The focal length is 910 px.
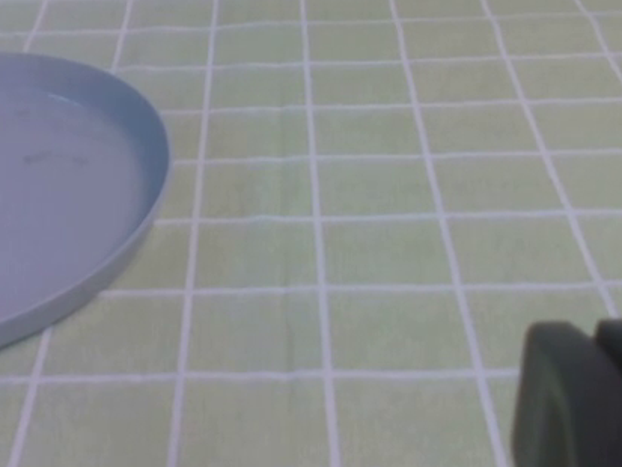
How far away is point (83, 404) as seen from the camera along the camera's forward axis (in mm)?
295

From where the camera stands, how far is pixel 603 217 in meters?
0.366

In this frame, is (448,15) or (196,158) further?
(448,15)

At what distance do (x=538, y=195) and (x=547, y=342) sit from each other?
0.272 meters

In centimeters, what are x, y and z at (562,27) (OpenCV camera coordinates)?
(12.7, -10.4, 47.5)

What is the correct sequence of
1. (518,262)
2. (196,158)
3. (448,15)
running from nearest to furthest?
1. (518,262)
2. (196,158)
3. (448,15)

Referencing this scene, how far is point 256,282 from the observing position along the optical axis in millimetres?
338

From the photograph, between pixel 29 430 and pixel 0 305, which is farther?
pixel 0 305

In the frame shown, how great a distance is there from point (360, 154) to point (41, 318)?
15.7 cm

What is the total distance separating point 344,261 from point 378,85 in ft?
0.403

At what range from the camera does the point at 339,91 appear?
43.3 centimetres

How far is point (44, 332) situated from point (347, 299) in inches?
4.27

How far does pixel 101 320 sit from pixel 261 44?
199 mm

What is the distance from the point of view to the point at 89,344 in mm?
314

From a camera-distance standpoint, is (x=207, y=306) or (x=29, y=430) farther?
(x=207, y=306)

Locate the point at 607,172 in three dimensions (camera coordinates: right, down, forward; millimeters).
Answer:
(121, -25, 387)

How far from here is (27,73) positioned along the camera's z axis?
0.424 meters

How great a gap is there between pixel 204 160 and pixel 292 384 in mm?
128

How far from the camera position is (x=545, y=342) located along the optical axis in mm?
112

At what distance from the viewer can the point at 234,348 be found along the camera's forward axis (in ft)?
1.029

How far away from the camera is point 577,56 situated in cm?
45.4

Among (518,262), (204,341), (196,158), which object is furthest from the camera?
(196,158)

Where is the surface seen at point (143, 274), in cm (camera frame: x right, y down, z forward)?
(-6.3, 1.6, 34.0)
